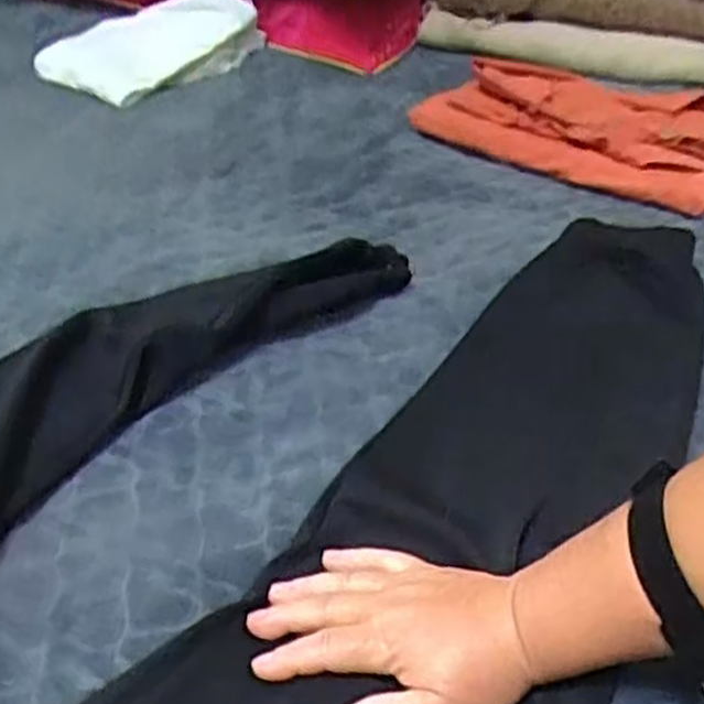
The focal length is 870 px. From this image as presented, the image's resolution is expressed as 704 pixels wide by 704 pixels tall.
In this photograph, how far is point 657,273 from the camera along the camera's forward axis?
0.71 m

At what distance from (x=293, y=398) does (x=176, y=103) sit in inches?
22.45

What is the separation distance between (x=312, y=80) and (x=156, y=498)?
2.448ft

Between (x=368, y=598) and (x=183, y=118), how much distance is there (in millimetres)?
715

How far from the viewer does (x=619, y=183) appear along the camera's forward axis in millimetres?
855

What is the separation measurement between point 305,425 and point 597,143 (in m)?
0.47

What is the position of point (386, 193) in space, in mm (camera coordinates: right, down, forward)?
(34, -156, 856)

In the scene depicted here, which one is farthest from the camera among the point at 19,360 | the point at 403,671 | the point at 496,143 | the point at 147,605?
the point at 496,143

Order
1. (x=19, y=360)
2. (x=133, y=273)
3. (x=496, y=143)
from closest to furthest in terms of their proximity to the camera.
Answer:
(x=19, y=360)
(x=133, y=273)
(x=496, y=143)

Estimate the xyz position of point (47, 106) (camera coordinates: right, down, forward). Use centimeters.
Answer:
(-35.8, -29.0, 103.4)

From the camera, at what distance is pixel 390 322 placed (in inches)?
27.01

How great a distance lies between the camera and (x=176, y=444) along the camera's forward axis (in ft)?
1.92

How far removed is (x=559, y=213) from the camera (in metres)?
0.82

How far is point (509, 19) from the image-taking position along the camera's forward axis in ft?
4.10

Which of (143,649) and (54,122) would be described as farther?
(54,122)

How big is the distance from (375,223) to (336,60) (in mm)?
483

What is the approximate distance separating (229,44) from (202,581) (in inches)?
32.69

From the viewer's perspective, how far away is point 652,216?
2.542ft

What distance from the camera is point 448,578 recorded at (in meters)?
0.47

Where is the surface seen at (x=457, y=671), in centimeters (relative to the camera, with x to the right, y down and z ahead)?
(5.0, 15.2, 41.4)

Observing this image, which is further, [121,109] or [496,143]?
[121,109]

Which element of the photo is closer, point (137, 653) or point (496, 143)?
point (137, 653)

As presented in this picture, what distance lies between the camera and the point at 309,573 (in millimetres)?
495
